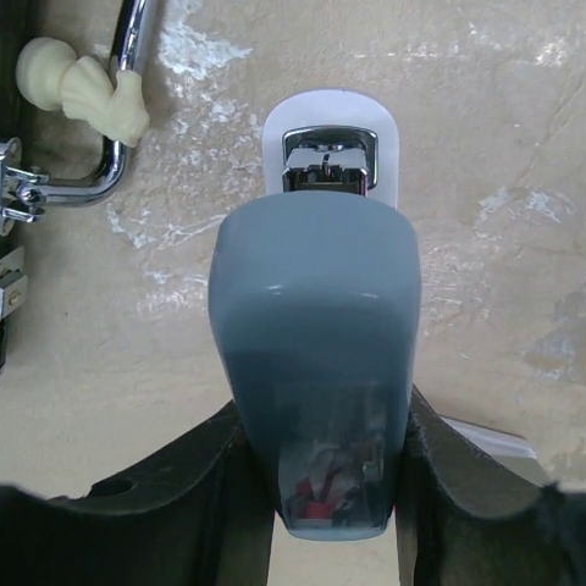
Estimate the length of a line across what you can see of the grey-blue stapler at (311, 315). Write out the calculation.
Real size ≈ 2.5 cm
Edges: (210, 315), (418, 315)
Apparent size = 418 - 210 = 208 px
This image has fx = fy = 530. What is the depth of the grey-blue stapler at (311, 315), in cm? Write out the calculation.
Depth = focal length · real size / apparent size = 530 · 2.5 / 208 = 6.4 cm
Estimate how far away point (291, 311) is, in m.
0.061
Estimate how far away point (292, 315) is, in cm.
6.1
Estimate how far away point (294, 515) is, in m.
0.099
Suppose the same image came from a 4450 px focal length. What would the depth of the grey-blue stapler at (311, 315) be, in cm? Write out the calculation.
Depth = focal length · real size / apparent size = 4450 · 2.5 / 208 = 53.5 cm
